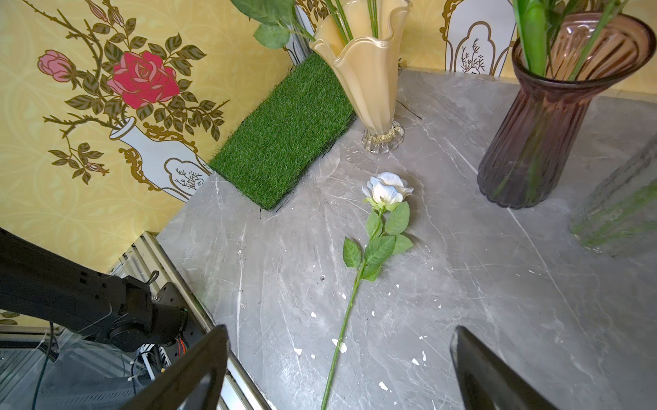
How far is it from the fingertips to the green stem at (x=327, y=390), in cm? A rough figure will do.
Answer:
About 30 centimeters straight-line.
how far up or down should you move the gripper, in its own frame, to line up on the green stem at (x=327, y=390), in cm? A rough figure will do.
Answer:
Move 28 centimeters down.
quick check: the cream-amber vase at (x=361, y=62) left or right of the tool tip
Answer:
I'm going with right.
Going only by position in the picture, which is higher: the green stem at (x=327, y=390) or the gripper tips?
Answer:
The gripper tips are higher in the picture.
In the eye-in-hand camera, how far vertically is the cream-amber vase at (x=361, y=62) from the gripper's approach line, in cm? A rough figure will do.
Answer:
That's 11 centimeters up, gripper frame.
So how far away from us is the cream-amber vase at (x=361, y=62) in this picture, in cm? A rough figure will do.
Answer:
Maybe 32 centimeters.
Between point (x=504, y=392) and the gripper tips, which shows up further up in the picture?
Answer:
The gripper tips are further up in the picture.
